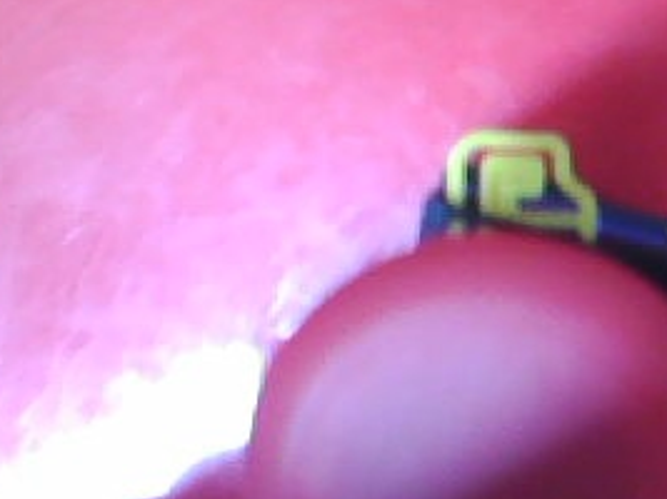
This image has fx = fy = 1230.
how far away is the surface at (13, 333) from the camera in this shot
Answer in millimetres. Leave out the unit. 178
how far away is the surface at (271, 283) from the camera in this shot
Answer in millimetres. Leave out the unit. 170
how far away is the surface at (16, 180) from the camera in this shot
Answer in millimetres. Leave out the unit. 175
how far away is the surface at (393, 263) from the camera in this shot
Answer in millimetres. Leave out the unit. 106
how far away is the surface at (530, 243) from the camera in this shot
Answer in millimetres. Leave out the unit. 106
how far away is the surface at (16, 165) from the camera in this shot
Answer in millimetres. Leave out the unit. 175
